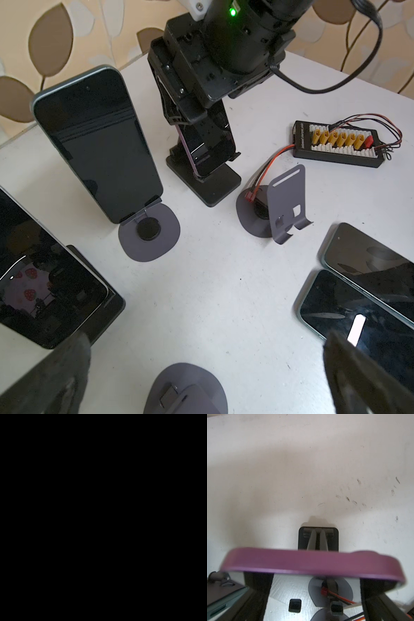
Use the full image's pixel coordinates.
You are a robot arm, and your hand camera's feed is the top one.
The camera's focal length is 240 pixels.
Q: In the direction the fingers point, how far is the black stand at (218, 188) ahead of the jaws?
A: 27.4 cm
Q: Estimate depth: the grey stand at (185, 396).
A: 15.3 cm
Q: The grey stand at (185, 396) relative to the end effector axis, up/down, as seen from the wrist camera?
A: 8.2 cm down
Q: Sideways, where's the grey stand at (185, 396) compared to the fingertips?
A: 1.4 cm left
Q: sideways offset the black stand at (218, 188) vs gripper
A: 2.0 cm right
